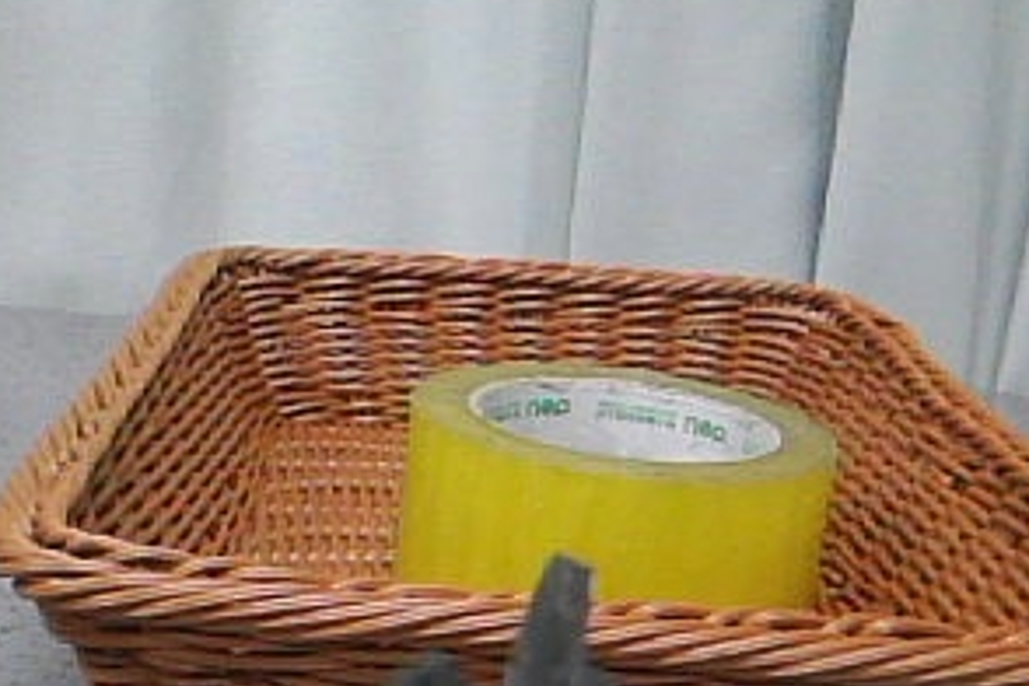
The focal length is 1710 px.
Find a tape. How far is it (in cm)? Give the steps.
Position in the image: (617, 484)
Opposite edges: (407, 468), (829, 500)
Span in pixels = √((829 - 407)² + (500 - 468)²) = 423 px
Real span ≈ 10.5 cm
Distance = focal length × real span / span in pixels = 1710 × 10.5 / 423 = 42.4 cm
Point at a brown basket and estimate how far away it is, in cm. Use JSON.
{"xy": [274, 603], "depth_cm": 29.7}
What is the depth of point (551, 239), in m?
0.788
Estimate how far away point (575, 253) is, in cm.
79.0
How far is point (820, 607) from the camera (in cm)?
49.0
